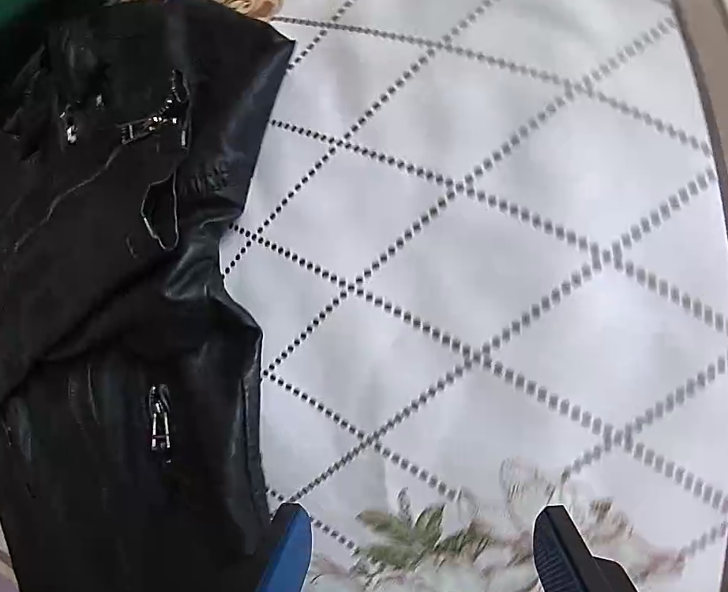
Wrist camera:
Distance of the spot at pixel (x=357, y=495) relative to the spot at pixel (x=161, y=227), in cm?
19.5 cm
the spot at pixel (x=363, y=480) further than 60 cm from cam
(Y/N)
N
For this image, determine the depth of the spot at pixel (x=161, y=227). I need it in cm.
27.3 cm
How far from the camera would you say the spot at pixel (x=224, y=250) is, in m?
0.291 m
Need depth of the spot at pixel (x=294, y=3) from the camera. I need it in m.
0.267 m
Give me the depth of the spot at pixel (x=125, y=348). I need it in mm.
304 mm
